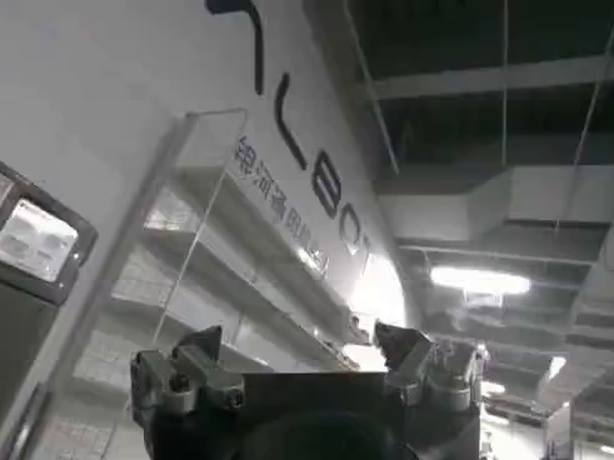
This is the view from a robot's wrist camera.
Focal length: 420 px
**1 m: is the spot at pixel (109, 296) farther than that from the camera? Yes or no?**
yes

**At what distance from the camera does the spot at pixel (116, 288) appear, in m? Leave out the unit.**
1.55

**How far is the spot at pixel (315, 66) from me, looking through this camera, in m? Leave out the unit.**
3.05

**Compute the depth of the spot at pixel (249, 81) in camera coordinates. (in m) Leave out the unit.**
2.35

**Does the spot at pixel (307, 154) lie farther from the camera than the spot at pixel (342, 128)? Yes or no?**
no

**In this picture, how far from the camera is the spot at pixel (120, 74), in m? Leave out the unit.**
1.59

